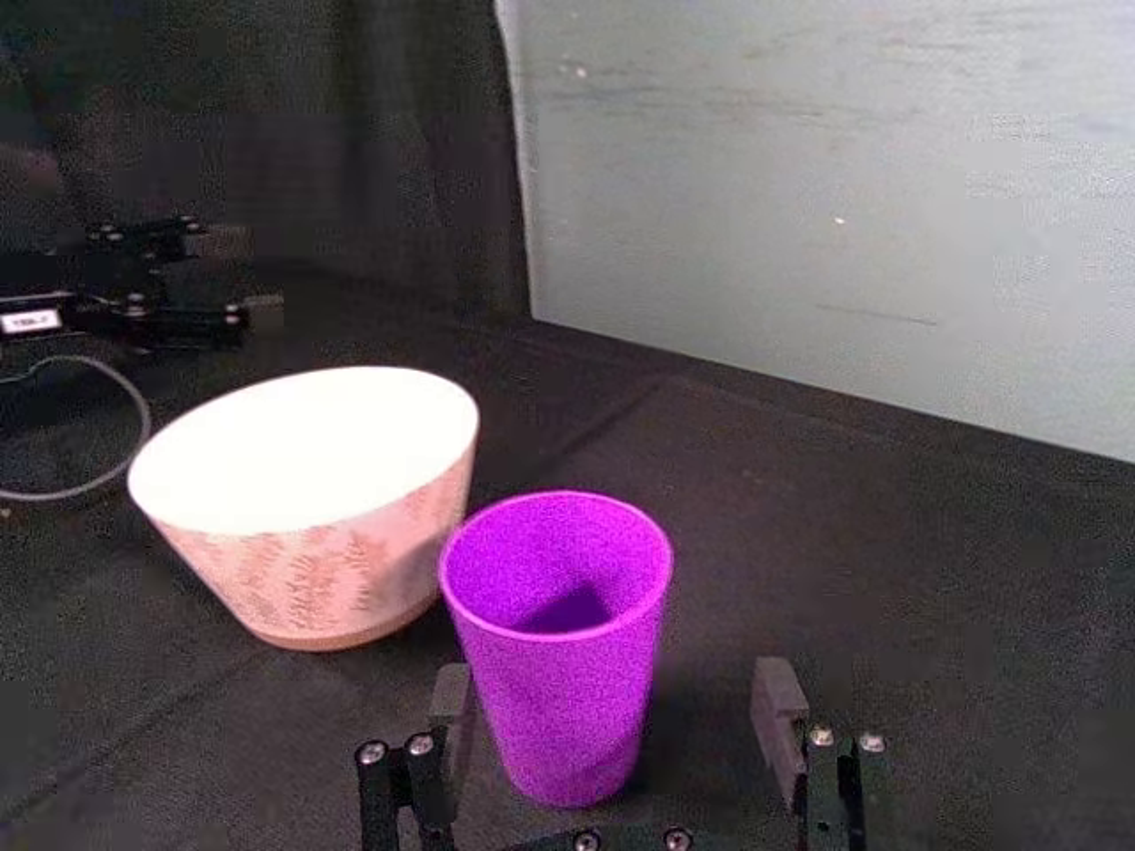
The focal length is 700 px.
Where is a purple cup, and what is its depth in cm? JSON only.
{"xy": [552, 639], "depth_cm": 16.8}
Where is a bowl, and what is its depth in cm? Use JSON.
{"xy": [318, 557], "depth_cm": 23.5}
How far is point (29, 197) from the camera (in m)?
0.69
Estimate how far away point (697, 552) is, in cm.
33.3
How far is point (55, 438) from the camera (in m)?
0.46
